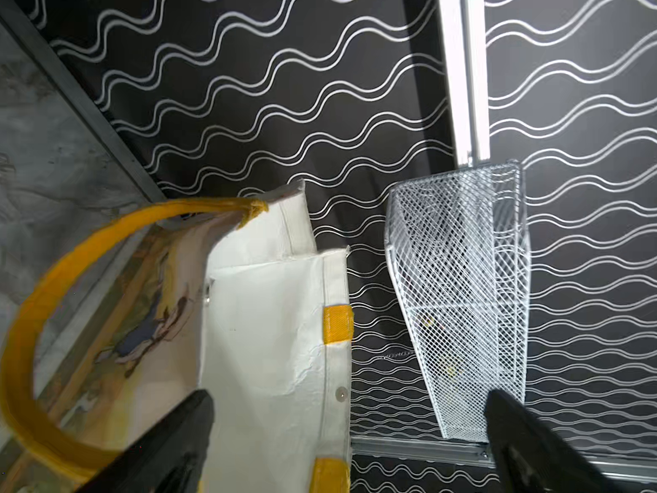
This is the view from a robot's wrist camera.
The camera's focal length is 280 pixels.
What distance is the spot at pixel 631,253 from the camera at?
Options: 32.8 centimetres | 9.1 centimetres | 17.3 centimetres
32.8 centimetres
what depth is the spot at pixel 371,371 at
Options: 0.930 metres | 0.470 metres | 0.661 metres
0.661 metres
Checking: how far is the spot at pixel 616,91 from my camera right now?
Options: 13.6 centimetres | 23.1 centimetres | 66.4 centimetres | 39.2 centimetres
23.1 centimetres
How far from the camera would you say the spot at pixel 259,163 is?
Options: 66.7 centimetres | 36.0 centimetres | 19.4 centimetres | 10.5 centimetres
36.0 centimetres
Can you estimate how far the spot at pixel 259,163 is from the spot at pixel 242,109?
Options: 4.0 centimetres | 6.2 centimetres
6.2 centimetres
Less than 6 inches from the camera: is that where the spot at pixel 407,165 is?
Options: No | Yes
No
